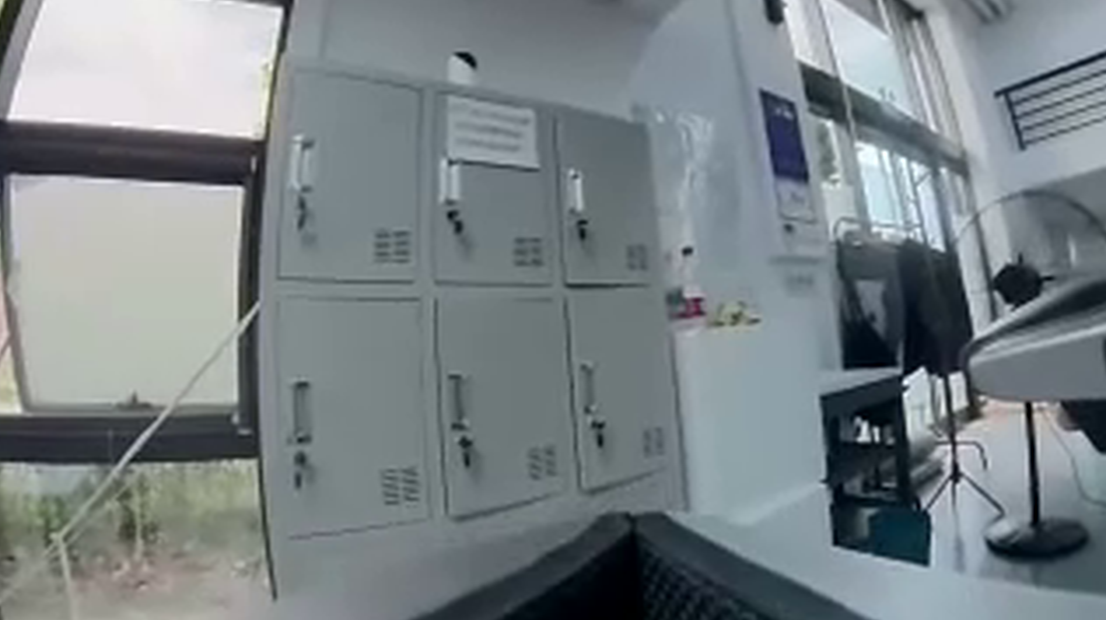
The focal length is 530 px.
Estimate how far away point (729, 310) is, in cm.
150.1
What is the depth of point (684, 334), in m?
1.335
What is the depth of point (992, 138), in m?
5.414
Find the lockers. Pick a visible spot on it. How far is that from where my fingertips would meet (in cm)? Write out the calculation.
Where the fingertips would meet: pixel (659, 501), depth ≈ 11.0 cm
Lockers: pixel (460, 352), depth ≈ 101.2 cm
Forward = object depth - fingertip depth = 101.2 - 11.0 = 90.2 cm
Right of the fingertips ≈ -32.9 cm
Down from the fingertips ≈ 13.2 cm
Total distance = sqrt(forward^2 + right^2 + down^2) = sqrt(90.2^2 + (-32.9)^2 + 13.2^2) = 96.9 cm
